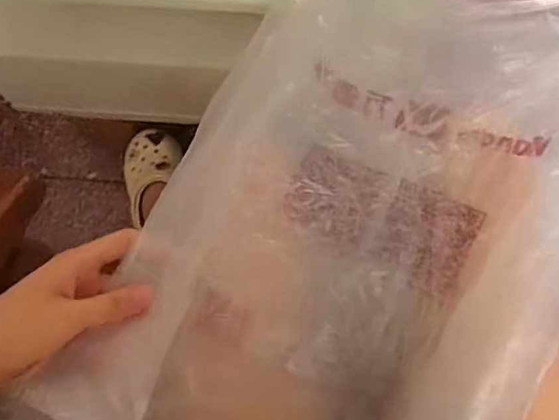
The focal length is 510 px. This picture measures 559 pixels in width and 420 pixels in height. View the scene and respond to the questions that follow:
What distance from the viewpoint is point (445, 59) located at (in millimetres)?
402

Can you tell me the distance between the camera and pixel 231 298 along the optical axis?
37.2 centimetres

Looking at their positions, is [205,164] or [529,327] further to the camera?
[205,164]

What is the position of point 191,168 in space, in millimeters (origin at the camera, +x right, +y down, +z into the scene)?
(-68, -34, 399)

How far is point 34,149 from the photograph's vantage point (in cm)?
103.4

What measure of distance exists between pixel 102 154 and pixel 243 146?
0.71 meters

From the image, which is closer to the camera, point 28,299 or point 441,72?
point 28,299

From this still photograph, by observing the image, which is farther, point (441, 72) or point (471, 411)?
point (441, 72)

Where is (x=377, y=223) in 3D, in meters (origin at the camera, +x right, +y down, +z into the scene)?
(0.077, 0.009, 0.393)

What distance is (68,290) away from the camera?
1.212 feet

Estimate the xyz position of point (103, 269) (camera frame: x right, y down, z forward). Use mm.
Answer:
(-130, 41, 398)

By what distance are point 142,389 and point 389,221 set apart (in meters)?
0.20

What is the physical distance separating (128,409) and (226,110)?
221 millimetres

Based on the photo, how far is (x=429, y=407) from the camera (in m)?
0.37

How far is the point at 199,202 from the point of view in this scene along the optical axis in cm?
38.9

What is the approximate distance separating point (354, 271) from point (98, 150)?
778mm

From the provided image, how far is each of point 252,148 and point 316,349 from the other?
0.16m

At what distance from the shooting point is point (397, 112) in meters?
0.41

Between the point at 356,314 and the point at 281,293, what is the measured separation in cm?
5.8

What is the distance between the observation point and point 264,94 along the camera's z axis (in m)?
0.42

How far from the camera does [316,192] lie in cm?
39.3
